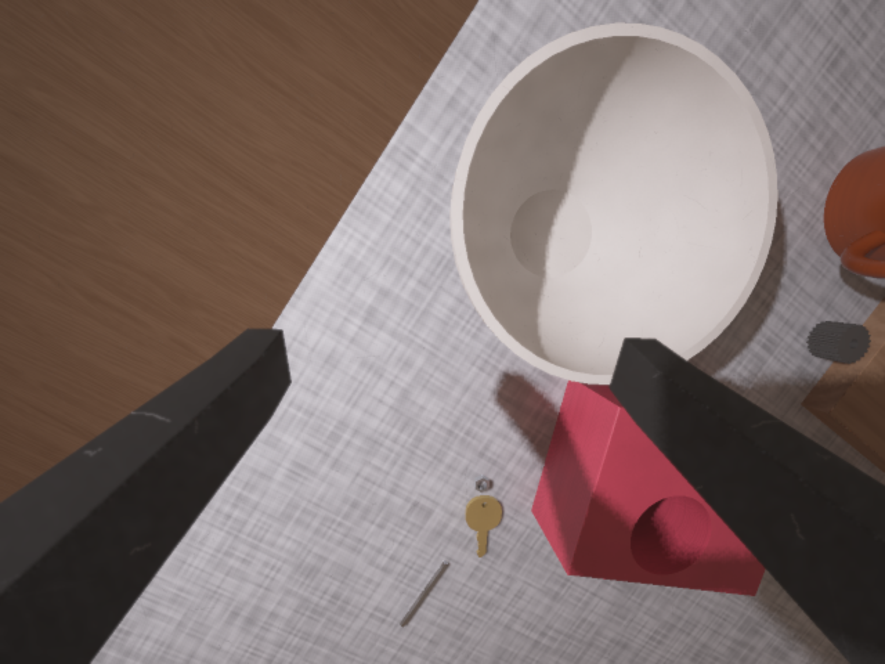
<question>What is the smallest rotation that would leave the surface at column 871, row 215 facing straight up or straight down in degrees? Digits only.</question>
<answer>88</answer>
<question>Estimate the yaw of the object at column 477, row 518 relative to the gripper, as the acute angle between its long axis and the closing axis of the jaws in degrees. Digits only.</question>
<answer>89</answer>
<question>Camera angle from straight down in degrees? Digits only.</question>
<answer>12</answer>
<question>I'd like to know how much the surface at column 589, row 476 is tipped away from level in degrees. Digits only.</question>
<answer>89</answer>
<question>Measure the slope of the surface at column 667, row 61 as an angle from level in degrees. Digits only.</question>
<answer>84</answer>
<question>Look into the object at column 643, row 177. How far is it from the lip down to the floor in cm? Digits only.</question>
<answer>7.4</answer>
